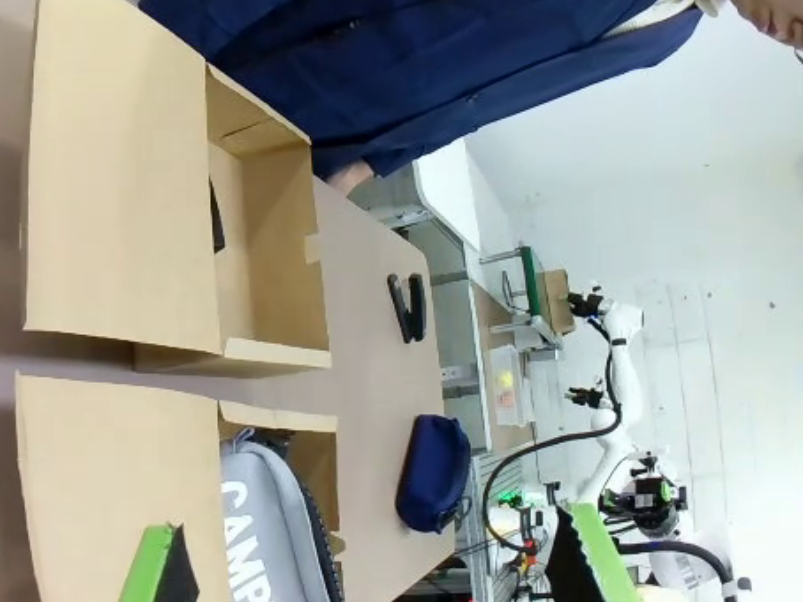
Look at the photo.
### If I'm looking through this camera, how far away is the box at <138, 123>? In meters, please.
0.382

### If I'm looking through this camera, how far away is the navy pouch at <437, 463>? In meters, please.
1.016

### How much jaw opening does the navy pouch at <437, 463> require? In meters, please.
0.105

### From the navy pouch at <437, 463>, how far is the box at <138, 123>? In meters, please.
0.762

